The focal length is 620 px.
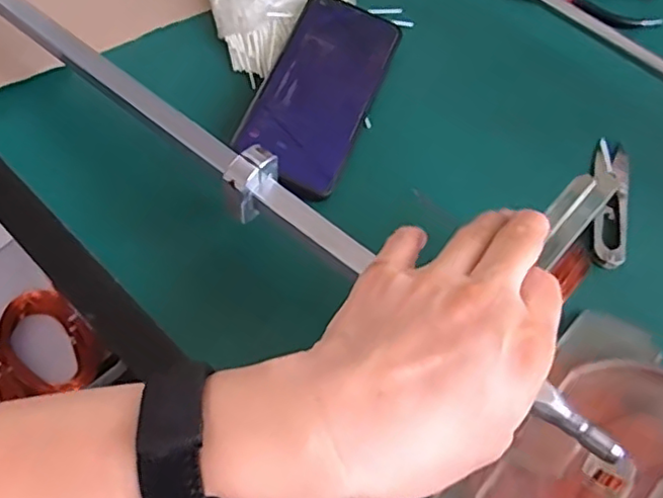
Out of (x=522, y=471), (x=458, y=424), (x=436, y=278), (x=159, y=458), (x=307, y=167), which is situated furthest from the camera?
(x=307, y=167)

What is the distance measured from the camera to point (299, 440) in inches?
7.89

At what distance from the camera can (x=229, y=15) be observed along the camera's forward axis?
47.8 centimetres

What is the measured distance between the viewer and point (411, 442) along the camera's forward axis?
21.2 cm

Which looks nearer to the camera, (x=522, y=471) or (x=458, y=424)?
(x=458, y=424)

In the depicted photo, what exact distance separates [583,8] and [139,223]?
15.65 inches

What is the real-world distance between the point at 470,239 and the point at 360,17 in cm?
27.1

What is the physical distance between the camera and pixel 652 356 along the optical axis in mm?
375

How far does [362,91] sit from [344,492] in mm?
319

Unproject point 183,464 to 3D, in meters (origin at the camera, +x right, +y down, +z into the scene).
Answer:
(-0.047, 0.068, 0.195)

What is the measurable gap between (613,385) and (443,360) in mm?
193

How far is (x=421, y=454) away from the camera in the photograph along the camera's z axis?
215mm

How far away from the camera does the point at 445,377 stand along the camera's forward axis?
0.219m

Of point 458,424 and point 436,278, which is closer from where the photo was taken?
point 458,424

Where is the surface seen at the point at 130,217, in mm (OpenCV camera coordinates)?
(-140, -22, 421)

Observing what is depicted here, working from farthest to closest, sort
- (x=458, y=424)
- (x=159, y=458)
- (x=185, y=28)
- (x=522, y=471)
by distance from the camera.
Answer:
(x=185, y=28) → (x=522, y=471) → (x=458, y=424) → (x=159, y=458)

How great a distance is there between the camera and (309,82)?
0.451 m

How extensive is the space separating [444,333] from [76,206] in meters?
0.289

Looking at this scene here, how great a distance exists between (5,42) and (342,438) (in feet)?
1.485

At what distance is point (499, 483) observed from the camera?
0.340m

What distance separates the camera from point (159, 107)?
0.466 m

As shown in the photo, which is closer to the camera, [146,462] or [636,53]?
[146,462]

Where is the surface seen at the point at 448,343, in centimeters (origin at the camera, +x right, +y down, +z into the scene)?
(4.0, 3.3, 22.5)
